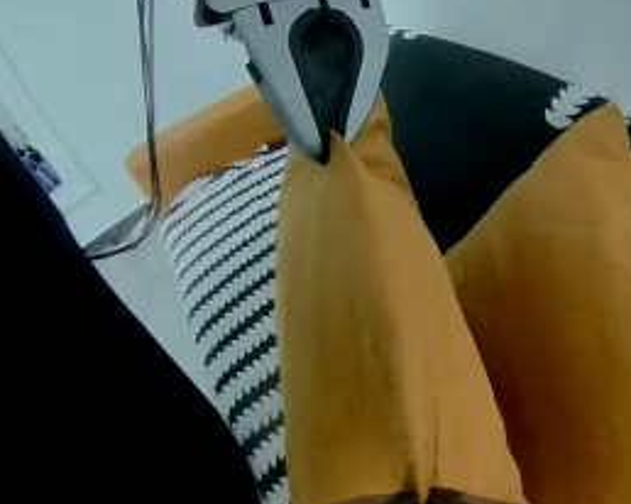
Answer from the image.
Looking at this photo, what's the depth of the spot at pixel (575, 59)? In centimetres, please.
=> The camera is 40cm from the spot at pixel (575, 59).
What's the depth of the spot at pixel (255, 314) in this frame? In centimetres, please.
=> I'd say 66cm.
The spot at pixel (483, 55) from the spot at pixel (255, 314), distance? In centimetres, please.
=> It's about 58cm.
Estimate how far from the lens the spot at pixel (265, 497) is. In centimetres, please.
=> Roughly 45cm.
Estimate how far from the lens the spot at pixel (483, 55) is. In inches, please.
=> Depth: 21in.
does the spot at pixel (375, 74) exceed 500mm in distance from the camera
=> no
